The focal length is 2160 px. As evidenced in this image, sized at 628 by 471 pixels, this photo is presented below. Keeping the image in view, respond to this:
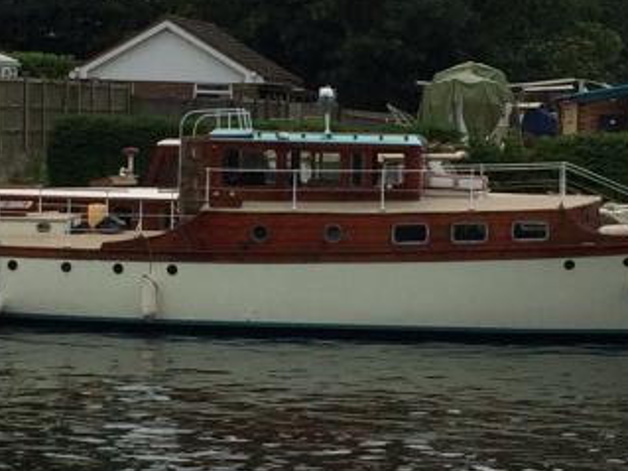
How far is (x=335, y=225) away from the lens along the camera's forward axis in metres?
38.4

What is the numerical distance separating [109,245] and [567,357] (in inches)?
345

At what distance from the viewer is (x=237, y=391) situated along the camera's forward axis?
32.0 m

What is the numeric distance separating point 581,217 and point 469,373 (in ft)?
16.6

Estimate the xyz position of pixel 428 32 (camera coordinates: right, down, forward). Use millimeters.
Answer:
(4100, -7281, 77561)

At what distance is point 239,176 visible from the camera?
39739 mm

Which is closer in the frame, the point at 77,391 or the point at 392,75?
the point at 77,391

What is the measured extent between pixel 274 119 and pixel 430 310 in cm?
1980

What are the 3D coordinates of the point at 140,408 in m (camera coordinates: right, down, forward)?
(-2.40, 2.40, 29.99)

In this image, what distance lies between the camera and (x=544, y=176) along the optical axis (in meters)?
49.8

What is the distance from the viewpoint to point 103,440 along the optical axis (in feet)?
88.6

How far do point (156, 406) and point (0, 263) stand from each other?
36.1ft

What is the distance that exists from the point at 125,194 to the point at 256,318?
3804 mm

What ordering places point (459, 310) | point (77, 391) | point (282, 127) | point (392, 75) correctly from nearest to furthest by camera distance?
point (77, 391) → point (459, 310) → point (282, 127) → point (392, 75)

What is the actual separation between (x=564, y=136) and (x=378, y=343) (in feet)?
45.3

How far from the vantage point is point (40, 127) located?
5464 centimetres

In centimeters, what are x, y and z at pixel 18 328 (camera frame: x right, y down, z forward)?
(-550, 172, 4040)

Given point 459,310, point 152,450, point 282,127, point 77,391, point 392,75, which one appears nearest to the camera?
point 152,450

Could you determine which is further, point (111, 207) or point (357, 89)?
point (357, 89)

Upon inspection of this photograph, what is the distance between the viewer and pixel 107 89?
5733cm

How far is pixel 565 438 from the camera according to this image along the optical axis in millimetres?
27685

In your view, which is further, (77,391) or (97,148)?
(97,148)

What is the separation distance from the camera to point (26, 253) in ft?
132
